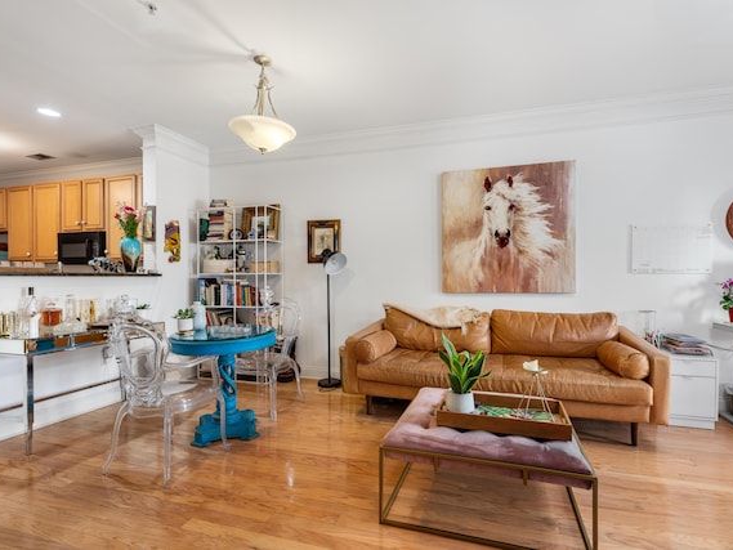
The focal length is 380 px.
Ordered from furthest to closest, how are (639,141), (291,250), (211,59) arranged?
1. (291,250)
2. (639,141)
3. (211,59)

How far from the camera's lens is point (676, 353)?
2916 mm

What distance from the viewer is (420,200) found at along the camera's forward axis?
4.02m

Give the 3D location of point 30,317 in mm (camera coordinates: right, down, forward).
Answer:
(-2389, 302, 2793)

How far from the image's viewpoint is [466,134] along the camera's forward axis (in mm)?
3843

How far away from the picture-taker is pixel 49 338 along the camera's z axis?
9.21 ft

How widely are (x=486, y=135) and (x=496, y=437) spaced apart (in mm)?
3011

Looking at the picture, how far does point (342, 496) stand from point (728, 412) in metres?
3.32

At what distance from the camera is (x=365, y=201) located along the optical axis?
4.22m

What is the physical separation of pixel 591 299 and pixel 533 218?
94cm

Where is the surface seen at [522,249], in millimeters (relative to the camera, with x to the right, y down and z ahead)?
(1525, -252, 3664)

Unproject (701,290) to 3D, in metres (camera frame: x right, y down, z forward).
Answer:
(2.94, 0.14, 3.24)

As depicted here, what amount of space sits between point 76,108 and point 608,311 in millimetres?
5286

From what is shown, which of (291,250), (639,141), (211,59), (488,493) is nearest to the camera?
(488,493)

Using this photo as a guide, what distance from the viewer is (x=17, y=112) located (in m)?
3.70

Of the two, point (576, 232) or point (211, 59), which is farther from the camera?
point (576, 232)

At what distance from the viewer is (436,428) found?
1.92 meters

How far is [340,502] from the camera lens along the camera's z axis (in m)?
2.01

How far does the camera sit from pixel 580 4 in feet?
7.13

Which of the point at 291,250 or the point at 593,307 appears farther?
the point at 291,250

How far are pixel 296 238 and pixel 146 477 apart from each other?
9.10 feet

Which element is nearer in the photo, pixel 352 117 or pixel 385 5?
pixel 385 5

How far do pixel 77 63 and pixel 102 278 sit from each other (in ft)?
5.90
